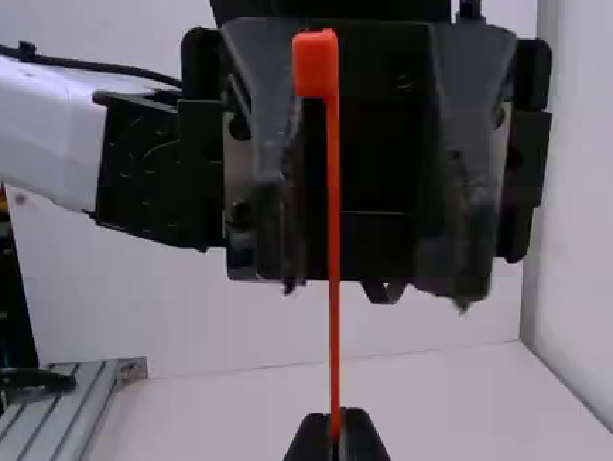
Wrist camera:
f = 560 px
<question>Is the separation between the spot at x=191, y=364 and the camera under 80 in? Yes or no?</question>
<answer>yes</answer>
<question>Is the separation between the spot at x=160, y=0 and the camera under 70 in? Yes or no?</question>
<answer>yes</answer>
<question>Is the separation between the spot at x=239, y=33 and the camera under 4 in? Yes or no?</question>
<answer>no</answer>
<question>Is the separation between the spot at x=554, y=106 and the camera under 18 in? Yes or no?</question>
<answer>no</answer>
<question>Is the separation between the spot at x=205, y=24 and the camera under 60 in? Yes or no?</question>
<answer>yes</answer>
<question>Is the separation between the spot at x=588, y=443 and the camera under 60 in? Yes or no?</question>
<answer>yes</answer>
